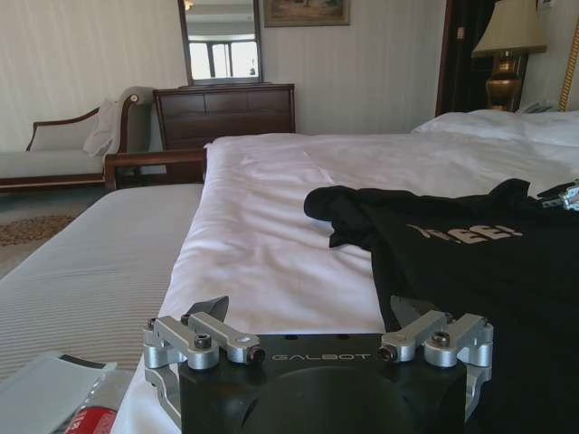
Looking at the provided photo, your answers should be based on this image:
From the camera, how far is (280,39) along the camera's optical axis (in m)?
3.300

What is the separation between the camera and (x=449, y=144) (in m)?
1.222

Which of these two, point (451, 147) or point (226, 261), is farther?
point (451, 147)

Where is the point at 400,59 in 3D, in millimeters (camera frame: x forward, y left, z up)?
(3501, -1071, 1609)

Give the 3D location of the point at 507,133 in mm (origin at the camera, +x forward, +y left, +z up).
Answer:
(1364, -828, 342)

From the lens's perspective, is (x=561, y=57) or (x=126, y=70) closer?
(x=561, y=57)

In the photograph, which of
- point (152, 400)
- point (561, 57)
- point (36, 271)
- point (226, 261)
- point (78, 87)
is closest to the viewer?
point (152, 400)

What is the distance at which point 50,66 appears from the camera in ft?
10.277

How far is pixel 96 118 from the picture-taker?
3181 mm

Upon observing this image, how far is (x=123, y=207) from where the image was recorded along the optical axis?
51.31 inches

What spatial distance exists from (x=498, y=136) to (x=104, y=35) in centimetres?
327.2

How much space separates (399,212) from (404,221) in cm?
4.9

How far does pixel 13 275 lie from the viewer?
0.818 m

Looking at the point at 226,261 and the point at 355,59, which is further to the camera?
the point at 355,59

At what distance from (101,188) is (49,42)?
1326mm

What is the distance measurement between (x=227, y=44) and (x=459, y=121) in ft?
7.696

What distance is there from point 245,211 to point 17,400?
428 mm

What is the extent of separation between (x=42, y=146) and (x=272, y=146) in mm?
2917

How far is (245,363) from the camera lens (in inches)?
5.14

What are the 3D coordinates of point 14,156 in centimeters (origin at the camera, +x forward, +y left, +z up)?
(286.8, 225.2, 53.1)

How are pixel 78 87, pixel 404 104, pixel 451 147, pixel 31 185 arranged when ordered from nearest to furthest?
1. pixel 451 147
2. pixel 31 185
3. pixel 78 87
4. pixel 404 104

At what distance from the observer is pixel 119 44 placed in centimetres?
314.4

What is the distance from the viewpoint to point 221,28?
3.162 metres
